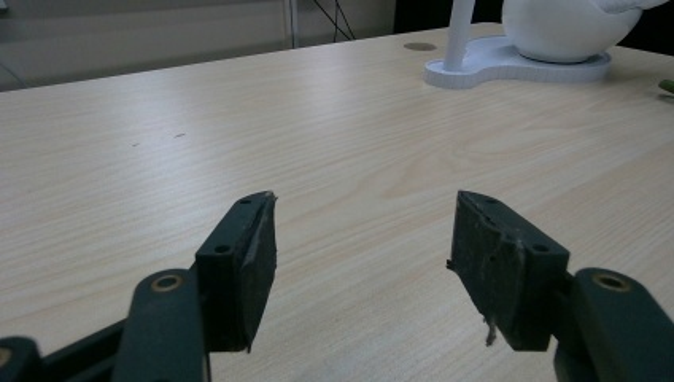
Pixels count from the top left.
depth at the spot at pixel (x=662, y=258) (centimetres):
17
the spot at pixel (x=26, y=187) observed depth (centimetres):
21
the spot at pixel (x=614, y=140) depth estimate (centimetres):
27
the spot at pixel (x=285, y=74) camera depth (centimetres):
40
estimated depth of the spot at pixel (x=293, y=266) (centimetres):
16
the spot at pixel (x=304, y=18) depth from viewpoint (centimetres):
159
